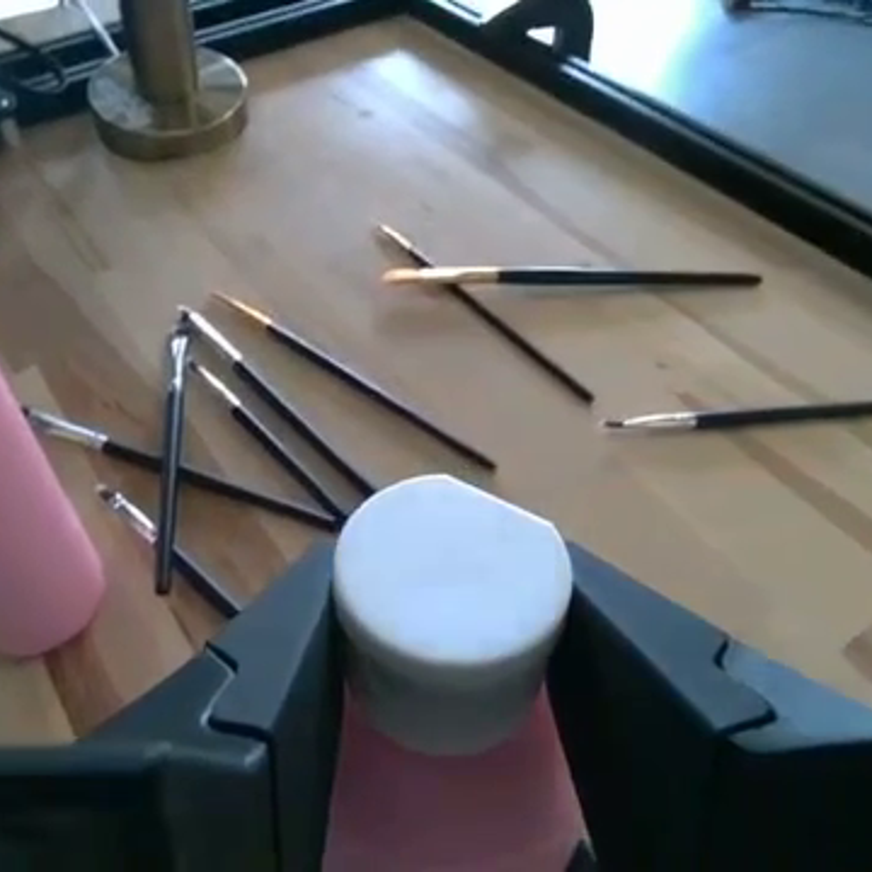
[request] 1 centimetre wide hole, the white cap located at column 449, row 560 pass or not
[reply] No
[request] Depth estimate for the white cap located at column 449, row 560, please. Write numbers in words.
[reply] Nine centimetres
